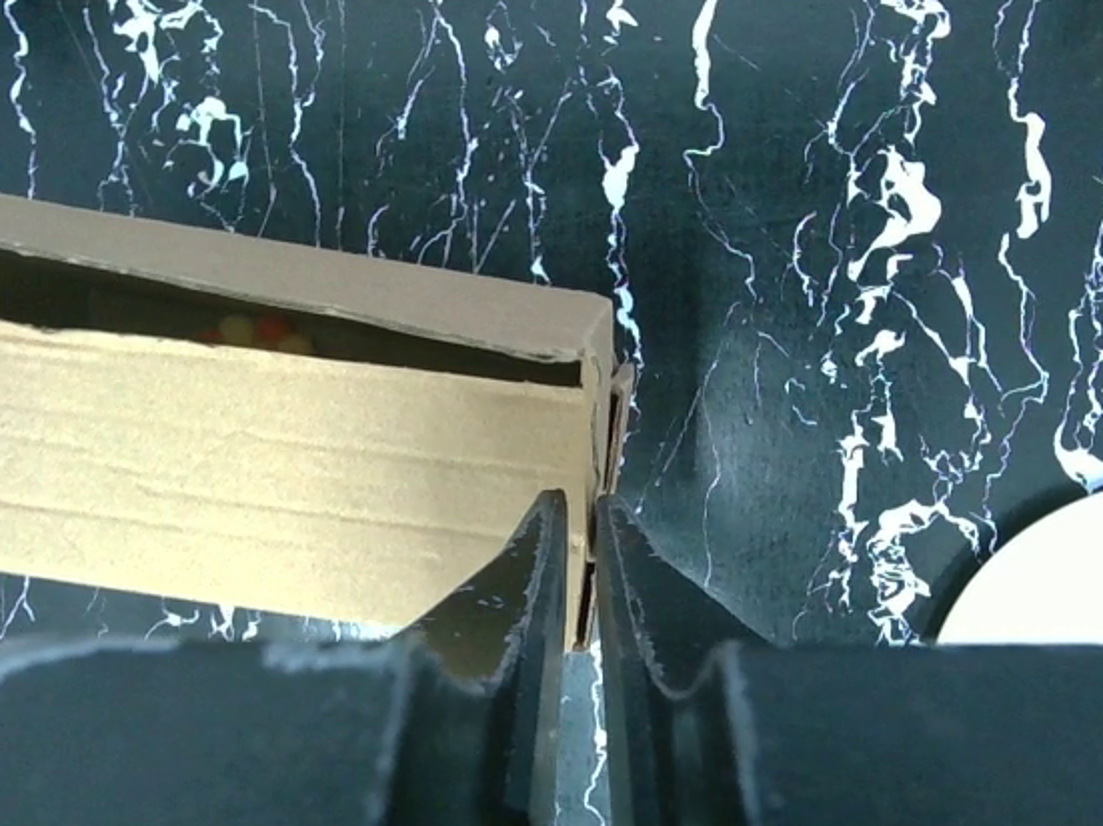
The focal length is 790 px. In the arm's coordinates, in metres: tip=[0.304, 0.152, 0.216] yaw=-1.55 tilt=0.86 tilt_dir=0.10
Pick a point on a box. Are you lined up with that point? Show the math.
Box: at (347, 481)
Where the gripper would land if lowered straight down: (630, 448)
Error right in the image ≈ -0.053 m
Error up in the image ≈ 0.004 m
Image right, in the arm's axes = (cos(yaw), sin(yaw)) = (cos(-1.55), sin(-1.55)) = (0.021, -1.000)
Image up, in the arm's axes = (-sin(yaw), cos(yaw)) = (1.000, 0.021)
Move = error right · image right + error up · image up = -0.053 · (0.021, -1.000) + 0.004 · (1.000, 0.021) = (0.003, 0.053) m
Goal = tip + move = (0.304, 0.152) + (0.003, 0.053) = (0.307, 0.205) m
Length of the move = √(0.003² + 0.053²) = 0.053 m
Lined up (within 0.02 m)? 0.053 ≥ 0.02, so no
